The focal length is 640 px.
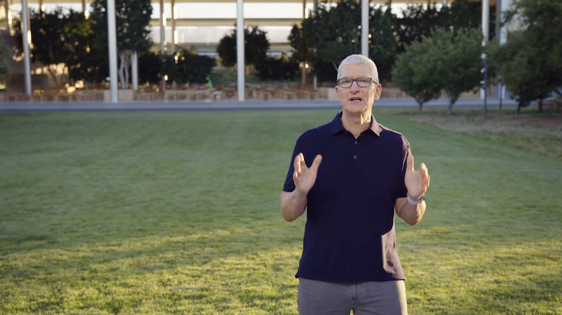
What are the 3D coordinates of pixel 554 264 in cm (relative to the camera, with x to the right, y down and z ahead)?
(298, 117, 694)

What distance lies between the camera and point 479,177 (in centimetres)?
1329

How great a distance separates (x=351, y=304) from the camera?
309 cm

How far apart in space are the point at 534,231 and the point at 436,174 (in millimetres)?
5264

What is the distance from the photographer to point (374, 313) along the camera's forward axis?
3.05m

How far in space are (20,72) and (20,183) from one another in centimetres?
4882

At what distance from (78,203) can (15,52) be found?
50.5 meters

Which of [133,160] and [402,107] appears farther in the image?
[402,107]

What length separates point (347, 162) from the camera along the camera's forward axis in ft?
10.0

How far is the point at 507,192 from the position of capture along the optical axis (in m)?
11.4

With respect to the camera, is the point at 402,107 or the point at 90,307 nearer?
the point at 90,307

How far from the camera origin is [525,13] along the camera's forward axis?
2645 cm

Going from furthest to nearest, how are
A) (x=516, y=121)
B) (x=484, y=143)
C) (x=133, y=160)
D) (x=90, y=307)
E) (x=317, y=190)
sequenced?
1. (x=516, y=121)
2. (x=484, y=143)
3. (x=133, y=160)
4. (x=90, y=307)
5. (x=317, y=190)

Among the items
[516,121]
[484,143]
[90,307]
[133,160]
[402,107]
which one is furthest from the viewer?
[402,107]

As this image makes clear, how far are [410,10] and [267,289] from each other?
54.1 meters

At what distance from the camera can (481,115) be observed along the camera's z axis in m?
32.8

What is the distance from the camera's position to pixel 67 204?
1054cm

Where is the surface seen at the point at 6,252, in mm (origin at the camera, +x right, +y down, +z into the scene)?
(-3243, 1130, 7531)

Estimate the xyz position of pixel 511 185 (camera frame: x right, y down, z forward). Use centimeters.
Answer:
(444, 54, 1227)

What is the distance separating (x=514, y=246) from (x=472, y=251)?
603mm

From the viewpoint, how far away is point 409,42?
5647 cm

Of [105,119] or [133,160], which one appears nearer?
[133,160]

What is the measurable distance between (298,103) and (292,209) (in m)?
44.2
